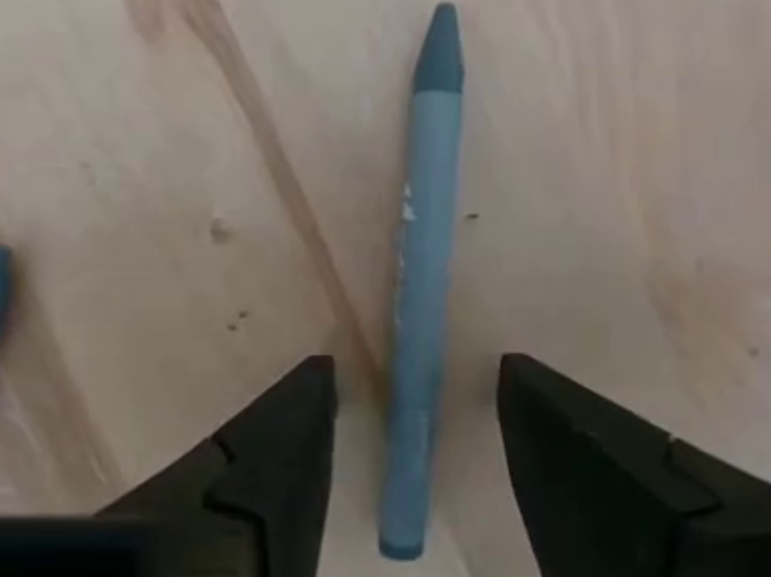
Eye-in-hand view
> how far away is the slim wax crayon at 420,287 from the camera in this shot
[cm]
~10.1 centimeters.
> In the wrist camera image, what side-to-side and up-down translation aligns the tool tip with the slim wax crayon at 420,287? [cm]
0.0 centimeters to the right, 1.8 centimeters up.
